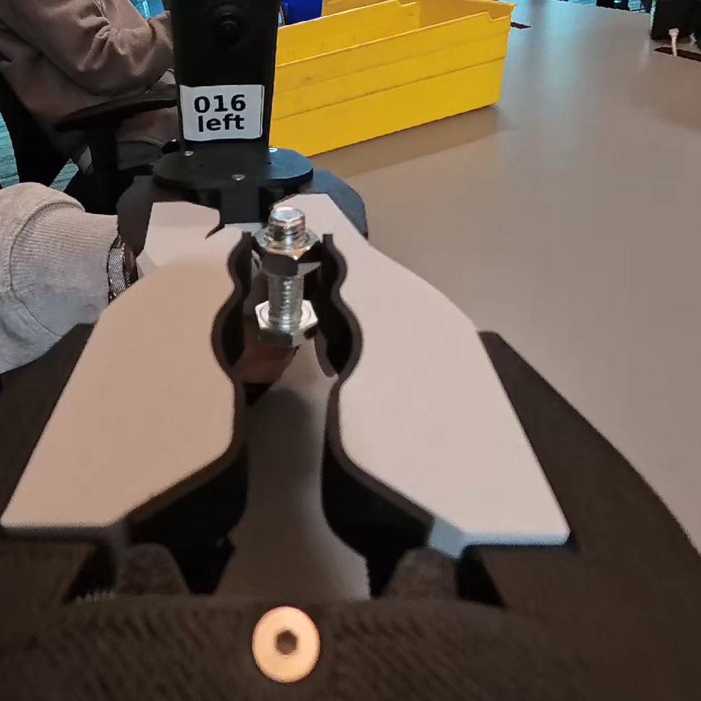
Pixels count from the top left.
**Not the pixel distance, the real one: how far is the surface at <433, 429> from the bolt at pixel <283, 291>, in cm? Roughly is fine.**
~7 centimetres

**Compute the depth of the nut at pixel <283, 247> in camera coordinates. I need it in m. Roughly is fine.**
I'd say 0.14 metres.

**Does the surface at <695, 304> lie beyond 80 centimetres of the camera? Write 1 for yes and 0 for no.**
0

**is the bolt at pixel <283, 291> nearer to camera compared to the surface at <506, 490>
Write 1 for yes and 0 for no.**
0

